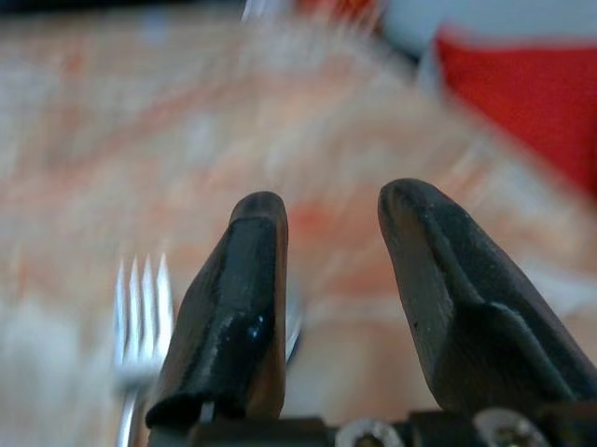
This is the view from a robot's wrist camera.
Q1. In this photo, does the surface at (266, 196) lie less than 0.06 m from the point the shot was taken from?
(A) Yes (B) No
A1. B

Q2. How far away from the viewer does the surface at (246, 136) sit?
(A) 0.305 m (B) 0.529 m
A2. A

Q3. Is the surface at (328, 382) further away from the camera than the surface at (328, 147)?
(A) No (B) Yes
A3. A

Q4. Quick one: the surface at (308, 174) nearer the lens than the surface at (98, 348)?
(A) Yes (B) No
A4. B

